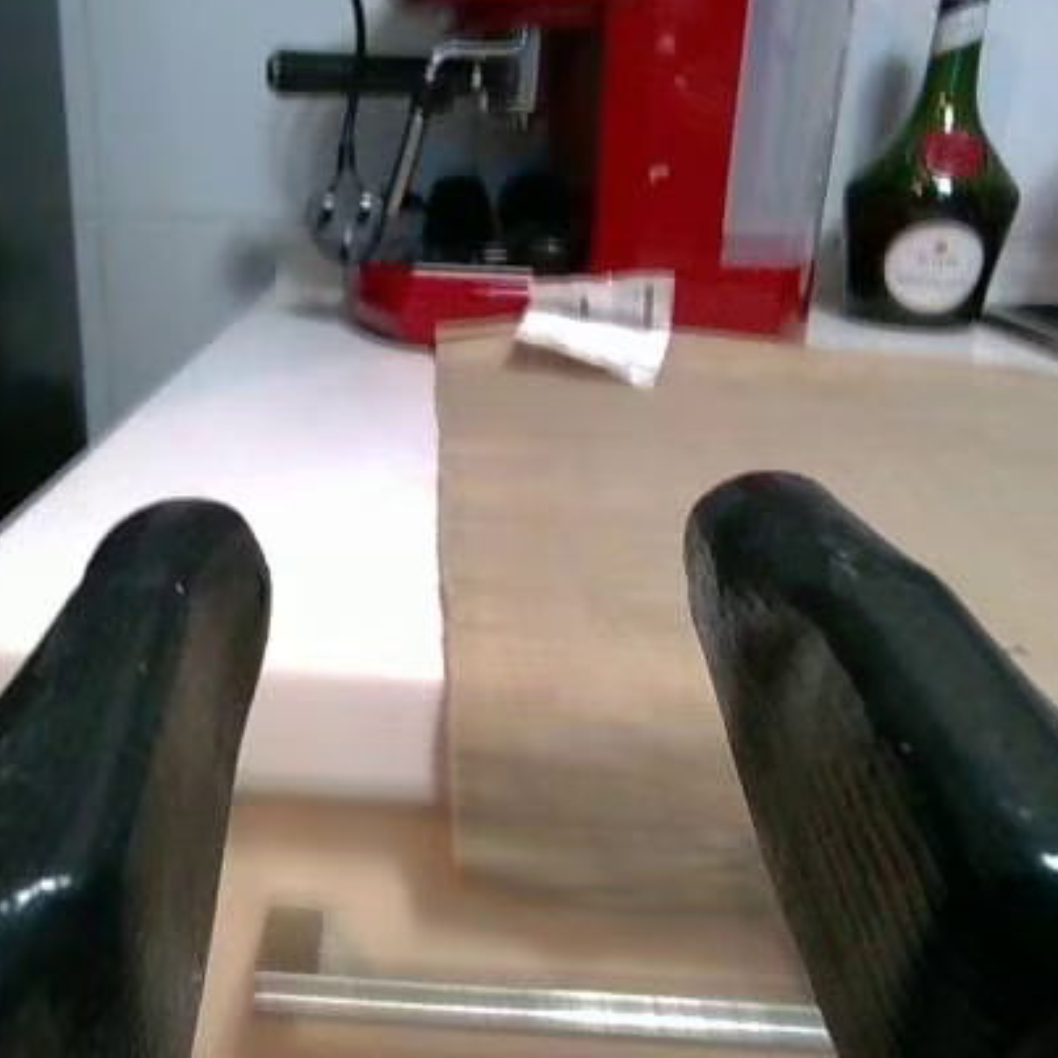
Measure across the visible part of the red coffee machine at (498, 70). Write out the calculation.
Actual size ≈ 31.2 cm
Endpoints: (269, 70), (841, 70)
Apparent size = 841 - 269 = 572 px
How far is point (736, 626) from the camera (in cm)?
9.0
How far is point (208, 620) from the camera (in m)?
0.081
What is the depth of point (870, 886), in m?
0.067
